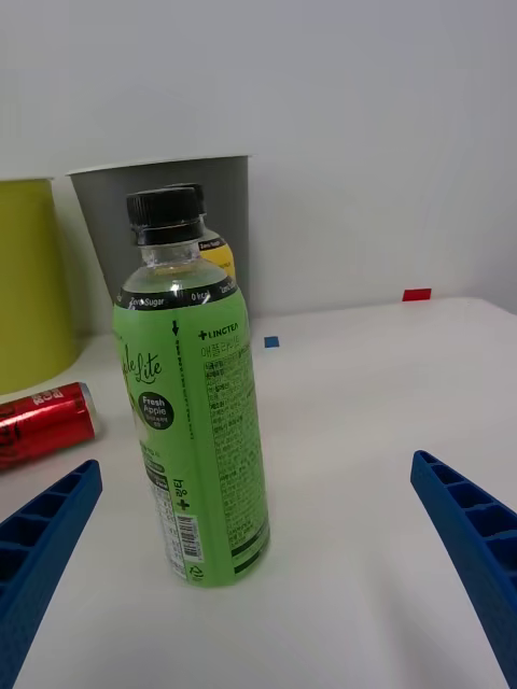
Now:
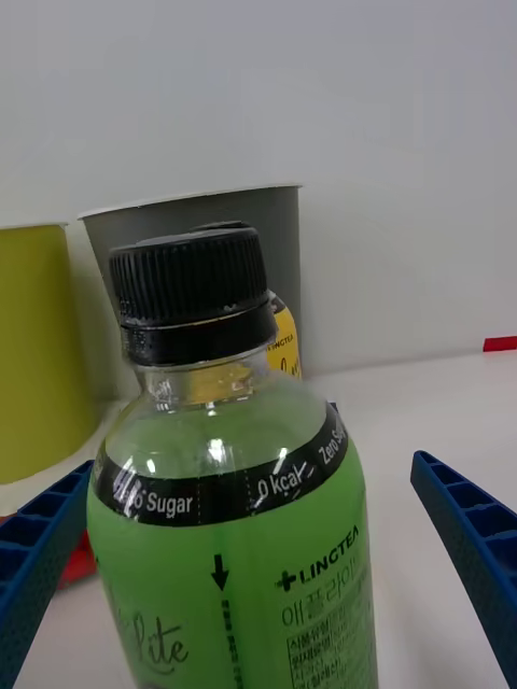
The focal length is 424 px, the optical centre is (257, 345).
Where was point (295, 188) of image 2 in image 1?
[246, 158]
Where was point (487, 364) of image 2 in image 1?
[402, 310]
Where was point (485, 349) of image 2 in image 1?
[404, 299]
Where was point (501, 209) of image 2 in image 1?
[418, 182]
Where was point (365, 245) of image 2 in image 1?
[307, 208]
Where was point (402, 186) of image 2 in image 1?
[338, 159]
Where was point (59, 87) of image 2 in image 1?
[46, 56]
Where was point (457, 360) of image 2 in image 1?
[380, 307]
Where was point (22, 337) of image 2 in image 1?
[20, 271]
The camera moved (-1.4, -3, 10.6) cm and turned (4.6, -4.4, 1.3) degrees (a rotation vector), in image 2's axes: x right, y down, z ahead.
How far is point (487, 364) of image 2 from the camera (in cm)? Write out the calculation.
In image 1: (402, 310)
Lens distortion: small
With the camera's turn undone = (402, 310) rotated by (-4.6, 4.4, -1.3) degrees = (438, 340)
Shift in x = 438 - 487 = -49 px
Pixels from centre = 438 - 257 = 181 px
Depth = (focal length * move right - pixels from centre * move ahead) / shift = (424 * (-1.4) - 181 * 10.6) / (-49) = (-593.6 - 1918.6) / (-49) = -2512.2 / (-49) = 51.3 cm
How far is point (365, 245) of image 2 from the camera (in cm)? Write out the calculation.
In image 1: (307, 208)
Lens distortion: small
With the camera's turn undone = (307, 208) rotated by (-4.6, 4.4, -1.3) degrees = (336, 242)
Shift in x = 336 - 365 = -29 px
Pixels from centre = 336 - 257 = 79 px
Depth = (focal length * move right - pixels from centre * move ahead) / shift = (424 * (-1.4) - 79 * 10.6) / (-29) = (-593.6 - 837.4) / (-29) = -1431 / (-29) = 49.3 cm
